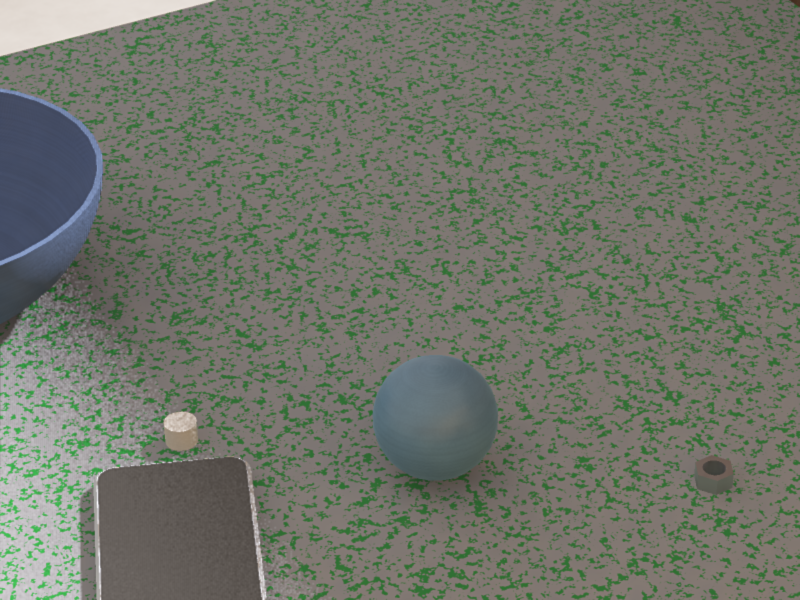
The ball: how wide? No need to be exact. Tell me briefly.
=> Maybe 6 cm.
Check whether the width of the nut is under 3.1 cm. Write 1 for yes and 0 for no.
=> 1
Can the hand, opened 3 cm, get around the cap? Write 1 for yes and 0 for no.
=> 1
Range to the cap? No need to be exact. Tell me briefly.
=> 104 cm from the camera.
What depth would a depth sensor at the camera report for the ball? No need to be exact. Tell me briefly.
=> 99 cm, roughly.
